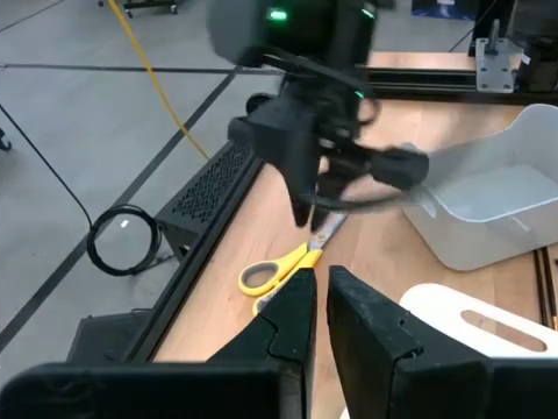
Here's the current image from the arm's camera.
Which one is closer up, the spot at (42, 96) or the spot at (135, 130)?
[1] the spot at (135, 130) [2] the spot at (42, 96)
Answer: 1
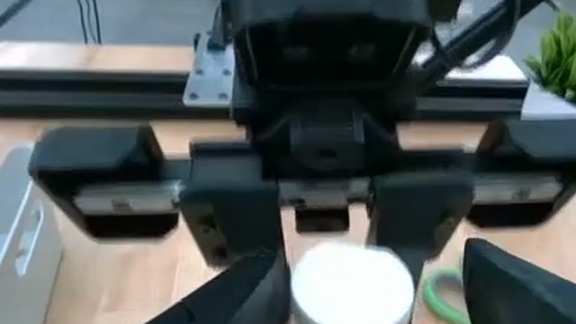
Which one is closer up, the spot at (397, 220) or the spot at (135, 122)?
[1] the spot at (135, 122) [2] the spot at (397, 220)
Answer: 2
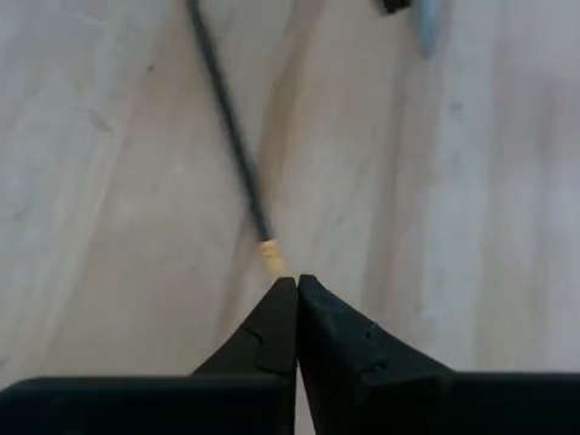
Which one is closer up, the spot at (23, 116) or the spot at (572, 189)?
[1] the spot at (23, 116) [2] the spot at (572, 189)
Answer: 1
